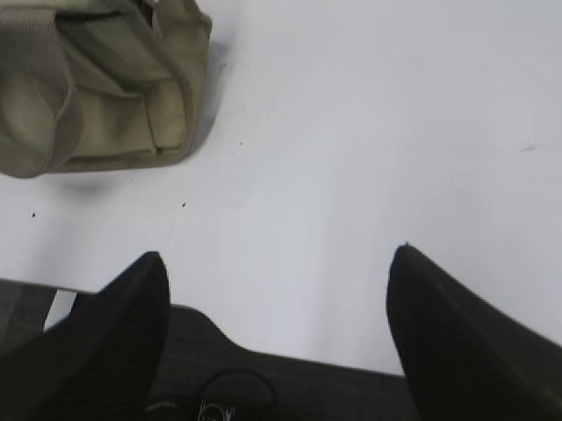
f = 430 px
Prompt: Give me the side offset to the bag @ 97,79, measured from the fingertips. In millimetres, please. Tell me briefly.
Response: 133 mm left, roughly.

Prompt: For this image, determine the depth of the bag @ 97,79. In millimetres, please. Tell me briefly.
Response: It's roughly 329 mm from the lens.

